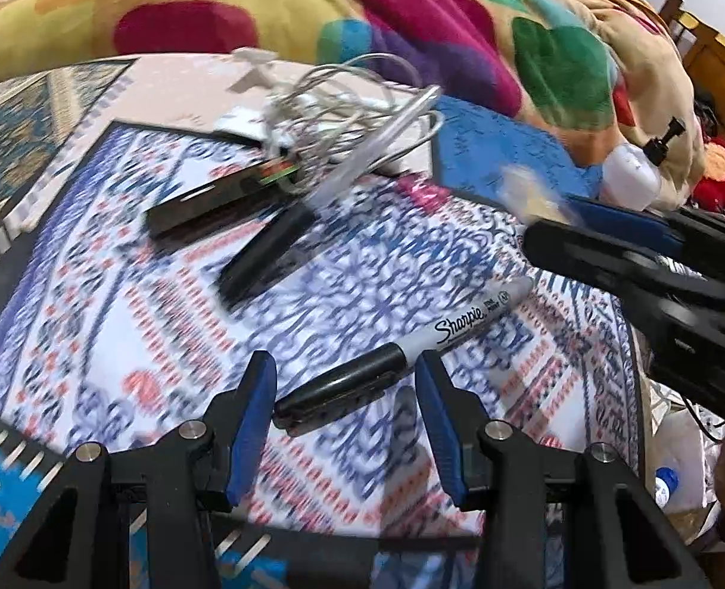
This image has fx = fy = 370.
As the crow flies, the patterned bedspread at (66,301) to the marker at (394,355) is 13.4 centimetres.
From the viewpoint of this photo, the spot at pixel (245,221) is 15.2 centimetres away.
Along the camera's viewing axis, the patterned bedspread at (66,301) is 11.4 centimetres out.
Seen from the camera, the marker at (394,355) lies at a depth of 13.1 centimetres.
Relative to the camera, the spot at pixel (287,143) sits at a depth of 16.6 centimetres.
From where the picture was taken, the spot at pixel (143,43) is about 21.3 centimetres away.
